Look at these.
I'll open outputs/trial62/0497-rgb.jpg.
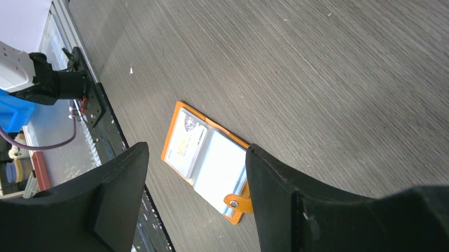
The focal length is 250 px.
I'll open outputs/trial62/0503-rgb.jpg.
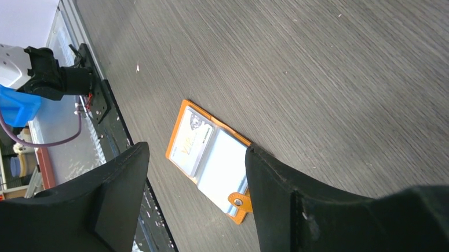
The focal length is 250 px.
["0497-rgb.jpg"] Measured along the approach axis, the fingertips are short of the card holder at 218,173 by 0.069 m.
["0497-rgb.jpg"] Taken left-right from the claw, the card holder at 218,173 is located 0.027 m to the right.
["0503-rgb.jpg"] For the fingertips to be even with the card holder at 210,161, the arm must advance 0.088 m.
